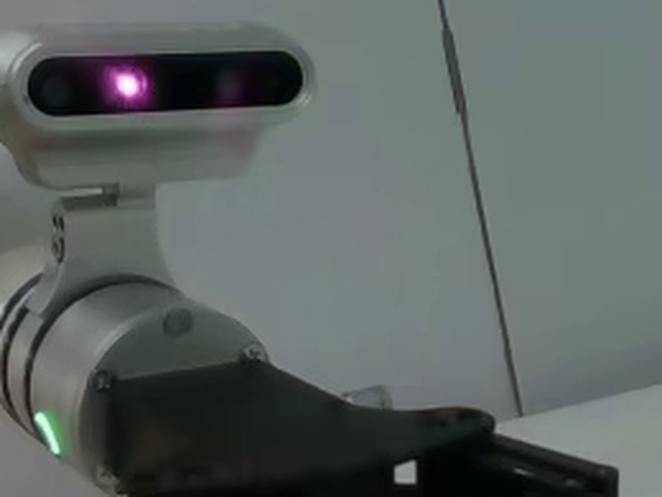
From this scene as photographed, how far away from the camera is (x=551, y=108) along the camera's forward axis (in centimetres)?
79.2

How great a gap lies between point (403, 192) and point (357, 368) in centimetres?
9.6

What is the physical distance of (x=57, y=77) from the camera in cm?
41.3

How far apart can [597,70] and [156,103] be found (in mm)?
415

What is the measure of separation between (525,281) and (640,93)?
116 mm

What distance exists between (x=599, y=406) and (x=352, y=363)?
0.132 metres

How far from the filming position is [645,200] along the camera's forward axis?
0.805m

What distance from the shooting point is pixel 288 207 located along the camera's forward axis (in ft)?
2.608

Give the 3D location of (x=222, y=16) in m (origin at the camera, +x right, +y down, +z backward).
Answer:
(-0.054, -0.116, -0.771)

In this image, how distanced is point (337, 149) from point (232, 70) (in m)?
0.358

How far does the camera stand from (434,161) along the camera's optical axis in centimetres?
79.4

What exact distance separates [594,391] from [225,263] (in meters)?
0.207

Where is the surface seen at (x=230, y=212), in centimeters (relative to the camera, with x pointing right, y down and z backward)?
(-5.1, -1.8, -79.4)

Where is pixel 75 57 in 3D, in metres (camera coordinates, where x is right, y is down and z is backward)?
(-0.066, -0.050, -0.407)

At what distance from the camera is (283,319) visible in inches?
31.75

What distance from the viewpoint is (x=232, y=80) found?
0.433 m

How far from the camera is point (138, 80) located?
0.418m

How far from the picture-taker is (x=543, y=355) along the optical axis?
0.818 meters
